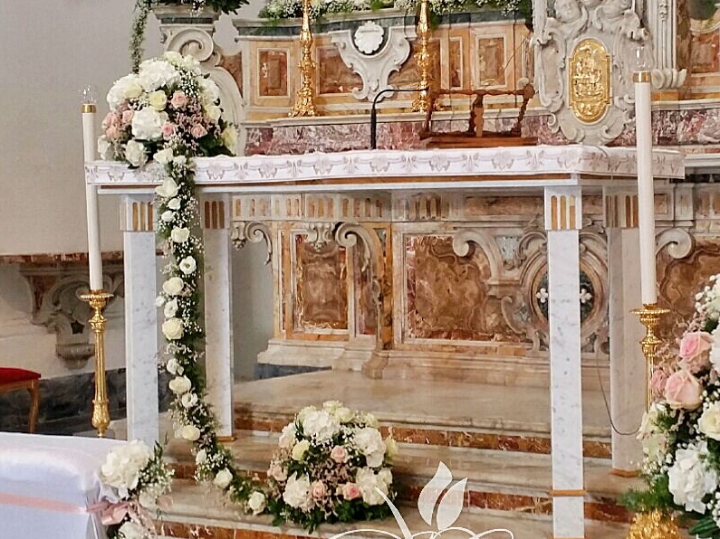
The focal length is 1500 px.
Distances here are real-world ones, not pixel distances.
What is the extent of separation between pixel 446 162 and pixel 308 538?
145cm

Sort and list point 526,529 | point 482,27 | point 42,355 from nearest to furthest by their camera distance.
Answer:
point 526,529
point 482,27
point 42,355

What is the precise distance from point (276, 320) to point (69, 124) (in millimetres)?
2061

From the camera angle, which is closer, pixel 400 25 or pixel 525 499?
pixel 525 499

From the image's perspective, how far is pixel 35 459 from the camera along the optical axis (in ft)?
12.3

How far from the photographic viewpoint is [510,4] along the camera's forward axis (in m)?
7.21

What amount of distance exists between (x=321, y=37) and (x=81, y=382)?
2.87m

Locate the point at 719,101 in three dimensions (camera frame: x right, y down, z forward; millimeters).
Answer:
(1571, -734, 6513)

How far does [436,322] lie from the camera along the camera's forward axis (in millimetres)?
7644

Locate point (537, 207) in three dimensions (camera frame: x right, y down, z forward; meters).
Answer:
(0.83, -0.29, 7.02)

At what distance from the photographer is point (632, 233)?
5.83m

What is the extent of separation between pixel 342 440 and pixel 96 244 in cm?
118

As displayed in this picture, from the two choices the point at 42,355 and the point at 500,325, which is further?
the point at 42,355

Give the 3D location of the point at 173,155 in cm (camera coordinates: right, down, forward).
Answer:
(-71, -44, 580)

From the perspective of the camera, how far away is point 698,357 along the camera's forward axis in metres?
3.06

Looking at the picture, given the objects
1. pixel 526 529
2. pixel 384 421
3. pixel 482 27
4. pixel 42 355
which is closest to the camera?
pixel 526 529

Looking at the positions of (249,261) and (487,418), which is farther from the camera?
(249,261)

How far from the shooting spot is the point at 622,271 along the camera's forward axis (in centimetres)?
556

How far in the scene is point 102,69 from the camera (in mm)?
9660

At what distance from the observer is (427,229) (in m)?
7.55

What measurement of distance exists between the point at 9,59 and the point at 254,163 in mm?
3816

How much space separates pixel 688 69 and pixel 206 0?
252 centimetres

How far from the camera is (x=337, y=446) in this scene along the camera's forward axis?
548cm
